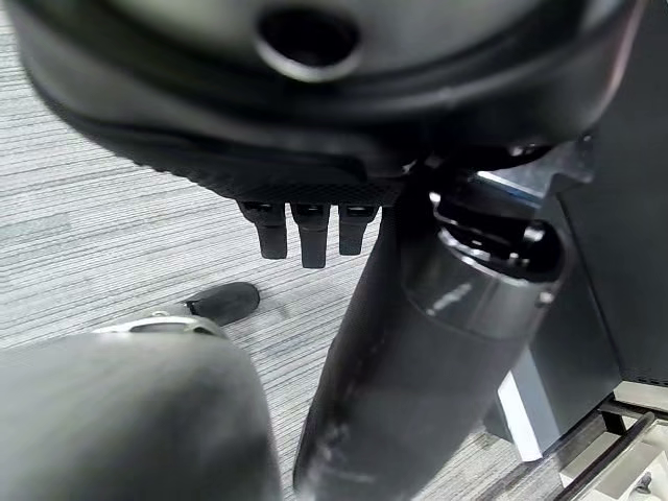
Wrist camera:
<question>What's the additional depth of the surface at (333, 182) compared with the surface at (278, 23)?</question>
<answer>1.3 in.</answer>
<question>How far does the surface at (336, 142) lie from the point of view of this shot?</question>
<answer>2.4 in.</answer>
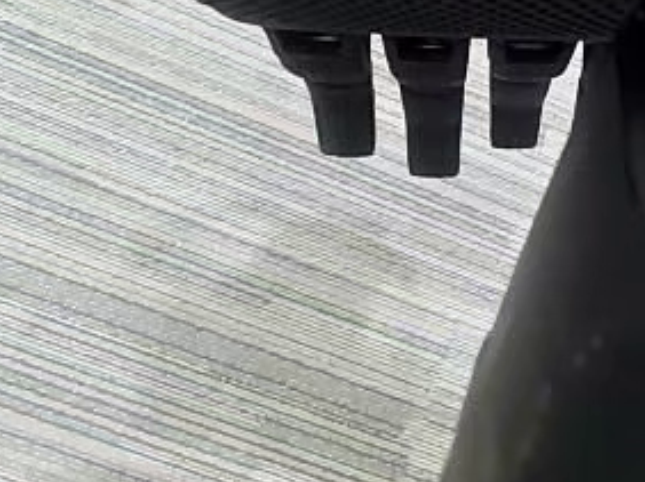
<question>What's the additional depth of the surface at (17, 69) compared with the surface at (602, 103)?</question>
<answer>22.6 in.</answer>
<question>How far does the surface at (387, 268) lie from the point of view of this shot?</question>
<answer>24.1 in.</answer>
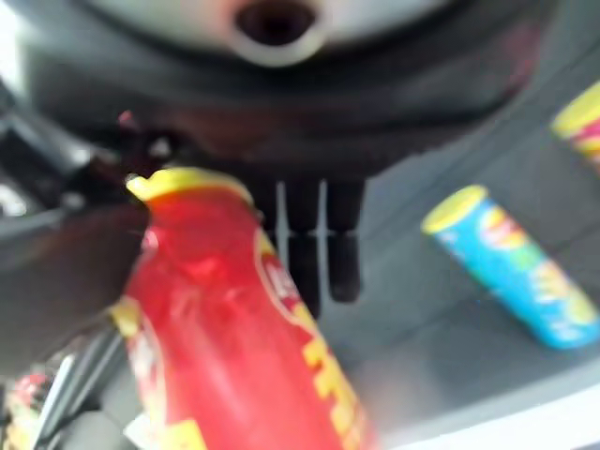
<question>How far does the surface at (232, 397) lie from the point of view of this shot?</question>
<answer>2.7 in.</answer>
